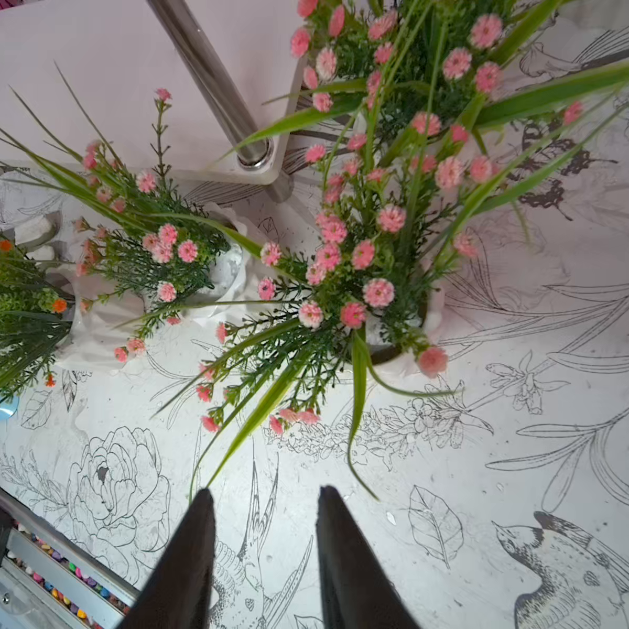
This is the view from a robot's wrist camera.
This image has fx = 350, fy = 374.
[request] How far is the pink plant at [379, 291] in front of your fingers, counting only the direction they point?
A) 6.3cm B) 2.9cm
[reply] A)
[request] to point at the pink plant at [379, 291] how must the gripper move in left right and up down
A) 4.4cm right and 3.2cm down B) 4.4cm right and 3.2cm up C) 4.4cm left and 3.2cm down D) 4.4cm left and 3.2cm up
[reply] B)
